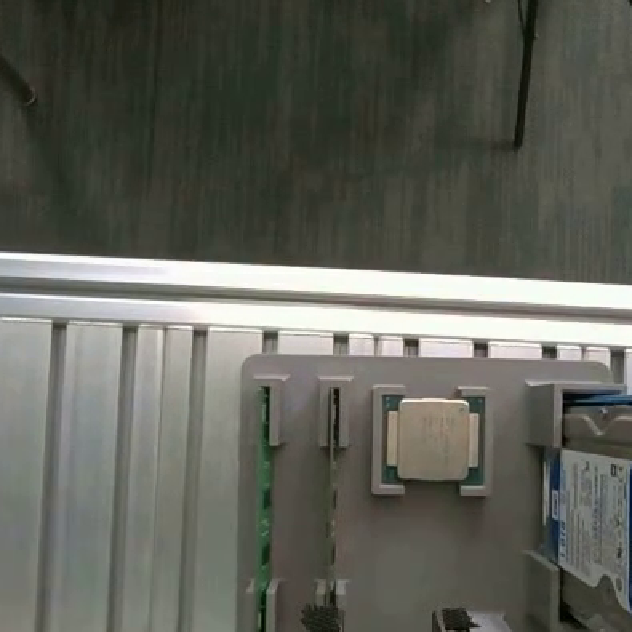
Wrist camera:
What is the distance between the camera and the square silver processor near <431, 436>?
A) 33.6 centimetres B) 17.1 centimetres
A)
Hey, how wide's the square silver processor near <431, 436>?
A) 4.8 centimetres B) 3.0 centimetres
A)
